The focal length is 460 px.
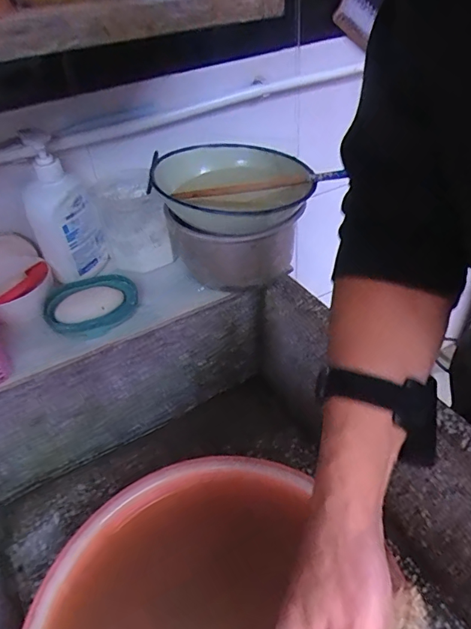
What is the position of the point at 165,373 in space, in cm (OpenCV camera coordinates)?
(-9.8, 8.2, 64.3)

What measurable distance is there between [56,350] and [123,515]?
19.8 centimetres

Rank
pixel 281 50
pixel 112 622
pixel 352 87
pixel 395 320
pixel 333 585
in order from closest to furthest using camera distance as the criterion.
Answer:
pixel 333 585 < pixel 395 320 < pixel 112 622 < pixel 281 50 < pixel 352 87

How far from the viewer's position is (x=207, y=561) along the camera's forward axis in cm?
54.1

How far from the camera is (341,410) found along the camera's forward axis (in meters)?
0.303

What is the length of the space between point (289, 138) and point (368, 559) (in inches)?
25.20

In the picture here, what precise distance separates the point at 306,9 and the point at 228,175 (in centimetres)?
28.9

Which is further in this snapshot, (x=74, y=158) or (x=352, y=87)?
(x=352, y=87)

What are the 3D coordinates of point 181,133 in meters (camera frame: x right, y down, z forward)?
(-0.074, -0.248, 0.625)

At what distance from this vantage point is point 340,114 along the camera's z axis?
2.547ft

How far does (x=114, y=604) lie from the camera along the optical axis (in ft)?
1.585

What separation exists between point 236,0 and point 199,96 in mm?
219

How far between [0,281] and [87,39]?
34.1 cm

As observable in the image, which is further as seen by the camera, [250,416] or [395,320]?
[250,416]

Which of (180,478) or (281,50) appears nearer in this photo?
(180,478)

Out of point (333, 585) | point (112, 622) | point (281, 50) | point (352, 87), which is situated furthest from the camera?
point (352, 87)

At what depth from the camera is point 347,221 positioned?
1.175 ft

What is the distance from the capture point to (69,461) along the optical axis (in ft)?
2.103

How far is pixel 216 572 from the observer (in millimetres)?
540

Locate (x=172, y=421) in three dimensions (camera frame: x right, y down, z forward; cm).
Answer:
(-9.6, 16.2, 69.3)

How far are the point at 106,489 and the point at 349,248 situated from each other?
47.9cm

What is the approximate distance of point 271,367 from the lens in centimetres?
69.9

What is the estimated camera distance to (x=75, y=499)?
61.9cm
